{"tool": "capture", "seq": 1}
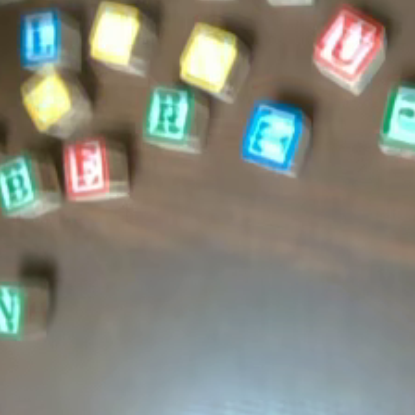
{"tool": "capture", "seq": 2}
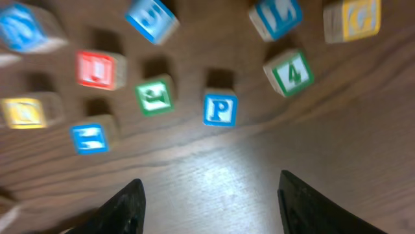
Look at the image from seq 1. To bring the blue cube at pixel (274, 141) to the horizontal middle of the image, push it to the left.
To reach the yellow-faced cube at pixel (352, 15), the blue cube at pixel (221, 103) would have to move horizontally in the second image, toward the right.
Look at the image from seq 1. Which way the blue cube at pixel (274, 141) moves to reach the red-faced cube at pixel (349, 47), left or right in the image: right.
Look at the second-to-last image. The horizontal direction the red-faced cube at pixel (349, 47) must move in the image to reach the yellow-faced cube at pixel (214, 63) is left.
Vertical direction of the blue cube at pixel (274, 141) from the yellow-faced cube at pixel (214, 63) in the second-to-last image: down
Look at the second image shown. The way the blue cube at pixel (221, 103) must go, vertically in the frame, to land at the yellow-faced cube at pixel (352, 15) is up.
